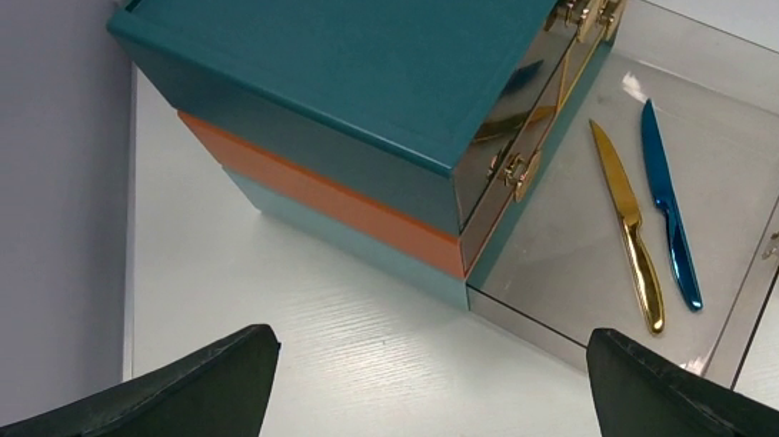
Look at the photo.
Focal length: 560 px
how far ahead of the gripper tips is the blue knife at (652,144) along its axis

346 millimeters

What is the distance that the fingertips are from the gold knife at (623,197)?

401 millimeters

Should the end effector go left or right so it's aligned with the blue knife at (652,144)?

right

